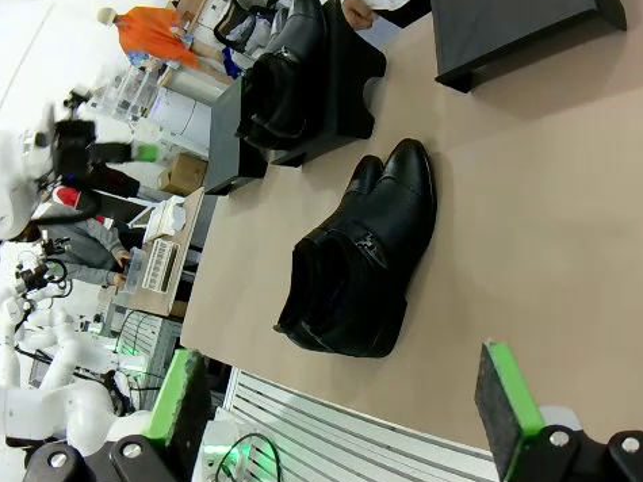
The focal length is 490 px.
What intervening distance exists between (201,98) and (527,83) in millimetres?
4905

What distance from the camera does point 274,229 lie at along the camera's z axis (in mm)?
949

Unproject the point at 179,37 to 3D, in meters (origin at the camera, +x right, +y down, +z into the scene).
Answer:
(-1.480, -2.104, 4.630)

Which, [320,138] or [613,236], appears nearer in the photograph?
[613,236]

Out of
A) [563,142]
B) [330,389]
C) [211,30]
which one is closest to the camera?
[563,142]

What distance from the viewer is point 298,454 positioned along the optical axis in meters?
0.88

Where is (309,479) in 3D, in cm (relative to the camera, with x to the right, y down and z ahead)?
(-2.3, 43.7, 82.3)

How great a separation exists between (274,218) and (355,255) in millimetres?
458

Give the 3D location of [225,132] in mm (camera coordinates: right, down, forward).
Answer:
(-238, -268, 1172)

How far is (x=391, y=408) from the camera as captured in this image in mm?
524

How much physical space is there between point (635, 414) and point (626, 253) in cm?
13.0

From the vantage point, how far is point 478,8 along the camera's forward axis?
0.47m

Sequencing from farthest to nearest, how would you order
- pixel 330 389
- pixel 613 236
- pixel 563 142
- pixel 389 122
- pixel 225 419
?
1. pixel 225 419
2. pixel 389 122
3. pixel 330 389
4. pixel 563 142
5. pixel 613 236

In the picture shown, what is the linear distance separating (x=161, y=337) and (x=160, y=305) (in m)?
0.17

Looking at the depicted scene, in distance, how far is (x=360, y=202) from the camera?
1.907 feet

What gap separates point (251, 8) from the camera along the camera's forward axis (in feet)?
14.11

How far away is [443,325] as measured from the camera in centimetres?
50.1

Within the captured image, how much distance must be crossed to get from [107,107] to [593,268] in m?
5.60

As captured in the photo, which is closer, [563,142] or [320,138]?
[563,142]

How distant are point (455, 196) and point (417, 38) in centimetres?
32.2

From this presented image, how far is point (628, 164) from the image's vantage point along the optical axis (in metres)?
0.36

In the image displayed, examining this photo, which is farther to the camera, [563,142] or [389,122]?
[389,122]

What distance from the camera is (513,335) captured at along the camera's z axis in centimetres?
42.0
